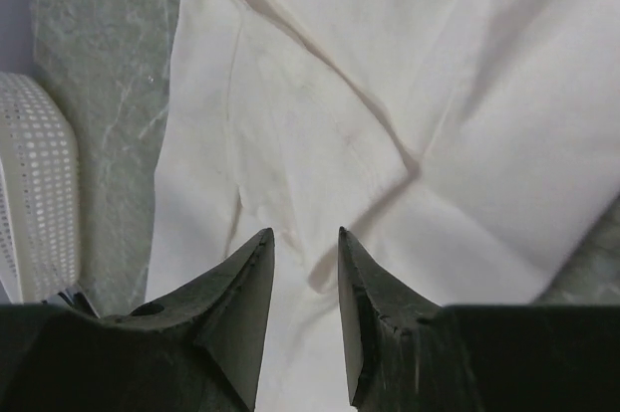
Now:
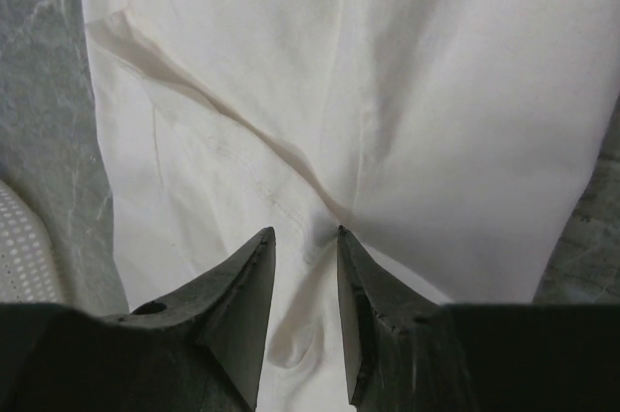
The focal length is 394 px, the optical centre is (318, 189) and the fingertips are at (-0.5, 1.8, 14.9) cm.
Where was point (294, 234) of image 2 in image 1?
[360, 174]
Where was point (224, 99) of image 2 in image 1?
[320, 43]
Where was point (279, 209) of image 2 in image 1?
[352, 150]
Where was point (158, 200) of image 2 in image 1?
[219, 128]
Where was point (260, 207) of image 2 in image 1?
[333, 145]
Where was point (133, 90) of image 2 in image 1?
[221, 19]
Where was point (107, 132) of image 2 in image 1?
[181, 55]
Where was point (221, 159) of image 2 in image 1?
[302, 98]
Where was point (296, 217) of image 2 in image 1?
[366, 160]
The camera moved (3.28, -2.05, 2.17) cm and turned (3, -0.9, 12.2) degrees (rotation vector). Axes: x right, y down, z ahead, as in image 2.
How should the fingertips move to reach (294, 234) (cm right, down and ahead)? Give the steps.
Same point in image 1: (360, 174)
Lens distortion: small
Without the rotation = (360, 174) rotated by (-3, 0.9, -12.2) degrees = (364, 185)
Shift in x = 364 - 294 = 70 px
Pixels from centre = 364 - 318 = 46 px
Depth = (focal length · move right - pixels from centre · move ahead) / shift = (394 · 3.28 - 46 · 2.17) / 70 = (1292.32 - 99.82) / 70 = 1192.5 / 70 = 17.0 cm
Right of the camera = (x - centre x) · depth / focal length = (294 - 318) · 17.0 / 394 = -1.0 cm
Down from the camera = (y - centre y) · depth / focal length = (234 - 189) · 17.0 / 394 = 1.9 cm
From the fingertips = (right, down, depth) - fingertips = (-1.0, 1.9, 17.0) - (-0.5, 1.8, 14.9) = (-0.5, 0.1, 2.1) cm
Between the fingers? maybe
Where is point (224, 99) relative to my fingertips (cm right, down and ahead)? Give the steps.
Same point in image 1: (320, 43)
Lens distortion: small
Without the rotation = (320, 43) rotated by (-3, 0.9, -12.2) degrees = (298, 68)
Shift in x = 298 - 224 = 74 px
Pixels from centre = 298 - 318 = -20 px
Depth = (focal length · move right - pixels from centre · move ahead) / shift = (394 · 3.28 - (-20) · 2.17) / 74 = (1292.32 - (-43.4)) / 74 = 1335.72 / 74 = 18.1 cm
Right of the camera = (x - centre x) · depth / focal length = (224 - 318) · 18.1 / 394 = -4.3 cm
Down from the camera = (y - centre y) · depth / focal length = (99 - 189) · 18.1 / 394 = -4.1 cm
From the fingertips = (right, down, depth) - fingertips = (-4.3, -4.1, 18.1) - (-0.5, 1.8, 14.9) = (-3.8, -5.9, 3.2) cm
Between the fingers? no
